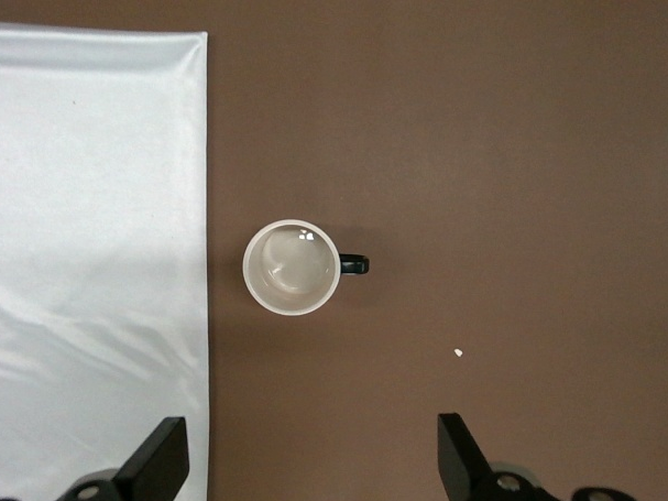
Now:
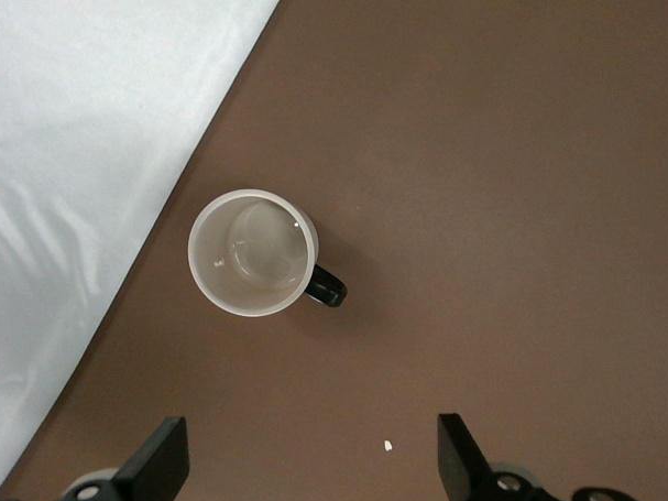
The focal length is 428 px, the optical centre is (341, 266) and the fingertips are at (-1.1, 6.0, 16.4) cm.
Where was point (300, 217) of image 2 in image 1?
[309, 224]
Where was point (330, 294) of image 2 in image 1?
[358, 265]
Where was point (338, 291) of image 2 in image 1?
[362, 260]
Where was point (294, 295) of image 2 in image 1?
[335, 280]
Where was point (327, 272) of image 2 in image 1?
[347, 254]
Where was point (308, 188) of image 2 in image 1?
[300, 204]
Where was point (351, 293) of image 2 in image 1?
[372, 258]
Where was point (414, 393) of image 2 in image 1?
[456, 307]
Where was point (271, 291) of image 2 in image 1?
[316, 289]
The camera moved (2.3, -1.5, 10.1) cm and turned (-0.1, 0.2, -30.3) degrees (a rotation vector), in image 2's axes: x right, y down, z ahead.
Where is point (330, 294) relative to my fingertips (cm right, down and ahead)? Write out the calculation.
In image 1: (358, 265)
Lens distortion: small
With the camera's turn undone = (358, 265) rotated by (0.1, -0.2, 30.3) degrees = (355, 273)
Disparity in x = 355 - 330 = 25 px
Pixels from centre = 355 - 341 = 14 px
Depth = (focal length × move right - pixels from centre × move ahead) / disparity = (428 × 2.3 - 14 × 10.1) / 25 = (984.4 - 141.4) / 25 = 843 / 25 = 33.7 cm
Right of the camera = (x - centre x) × depth / focal length = (330 - 341) × 33.7 / 428 = -0.9 cm
Down from the camera = (y - centre y) × depth / focal length = (294 - 266) × 33.7 / 428 = 2.2 cm
From the fingertips = (right, down, depth) - fingertips = (-0.9, 2.2, 33.7) - (-1.1, 6.0, 16.4) = (0.2, -3.8, 17.3) cm
Is that point where the fingertips would close? no
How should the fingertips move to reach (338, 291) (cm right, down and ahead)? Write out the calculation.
In image 1: (362, 260)
Lens distortion: small
With the camera's turn undone = (362, 260) rotated by (0.1, -0.2, 30.3) degrees = (361, 270)
Disparity in x = 361 - 338 = 23 px
Pixels from centre = 361 - 341 = 20 px
Depth = (focal length × move right - pixels from centre × move ahead) / disparity = (428 × 2.3 - 20 × 10.1) / 23 = (984.4 - 202) / 23 = 782.4 / 23 = 34.0 cm
Right of the camera = (x - centre x) × depth / focal length = (338 - 341) × 34.0 / 428 = -0.2 cm
Down from the camera = (y - centre y) × depth / focal length = (291 - 266) × 34.0 / 428 = 2.0 cm
From the fingertips = (right, down, depth) - fingertips = (-0.2, 2.0, 34.0) - (-1.1, 6.0, 16.4) = (0.9, -4.0, 17.6) cm
Is that point where the fingertips would close? no
